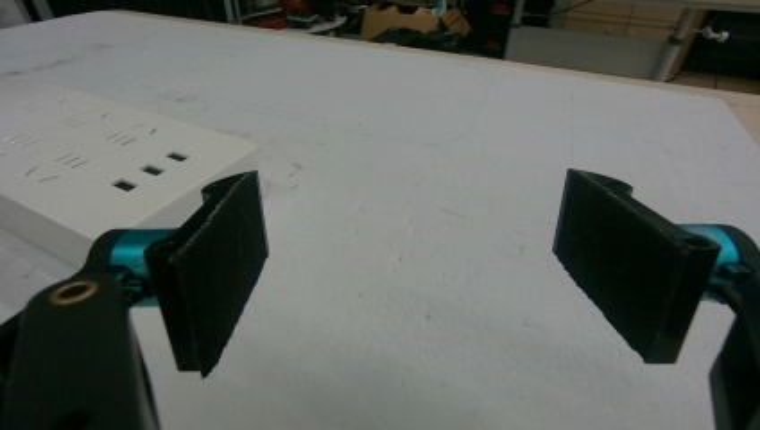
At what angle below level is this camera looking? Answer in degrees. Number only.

38

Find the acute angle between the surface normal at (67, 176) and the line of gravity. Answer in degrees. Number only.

1

